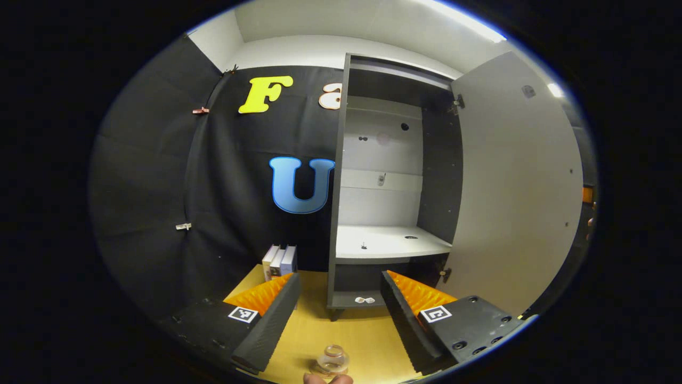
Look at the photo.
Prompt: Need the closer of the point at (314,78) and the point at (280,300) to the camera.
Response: point at (280,300)

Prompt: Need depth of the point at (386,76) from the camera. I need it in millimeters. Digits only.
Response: 402

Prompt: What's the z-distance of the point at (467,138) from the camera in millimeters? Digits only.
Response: 364

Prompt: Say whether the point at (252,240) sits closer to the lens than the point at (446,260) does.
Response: No

